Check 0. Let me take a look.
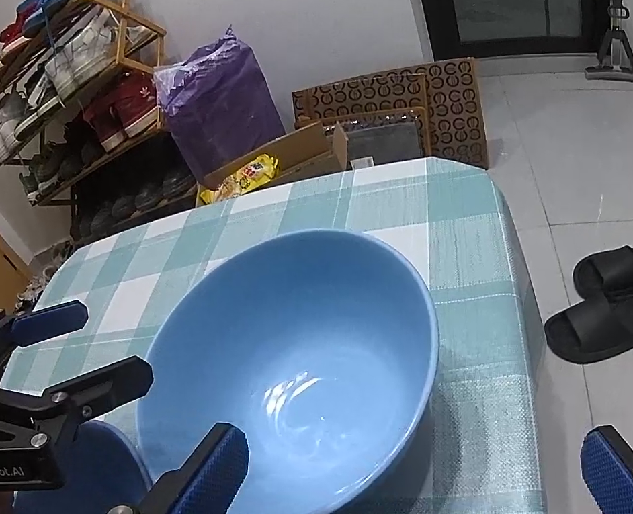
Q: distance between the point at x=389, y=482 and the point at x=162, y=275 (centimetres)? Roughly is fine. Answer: 34
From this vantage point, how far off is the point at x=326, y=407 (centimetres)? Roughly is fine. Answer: 25
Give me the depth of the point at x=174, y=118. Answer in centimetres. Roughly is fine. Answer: 85
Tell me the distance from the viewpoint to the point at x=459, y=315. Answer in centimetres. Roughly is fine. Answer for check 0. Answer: 26
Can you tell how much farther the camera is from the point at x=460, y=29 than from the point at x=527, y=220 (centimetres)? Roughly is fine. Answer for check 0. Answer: 56
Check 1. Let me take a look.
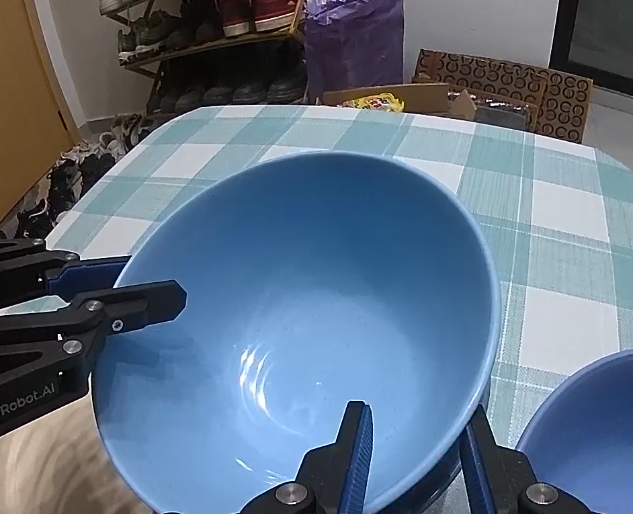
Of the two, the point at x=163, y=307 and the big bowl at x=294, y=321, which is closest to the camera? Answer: point at x=163, y=307
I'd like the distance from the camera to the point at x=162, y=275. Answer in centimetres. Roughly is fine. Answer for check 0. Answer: 45
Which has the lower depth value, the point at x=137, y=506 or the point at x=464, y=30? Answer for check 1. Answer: point at x=137, y=506
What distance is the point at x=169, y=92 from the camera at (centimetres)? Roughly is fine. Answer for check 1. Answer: 127
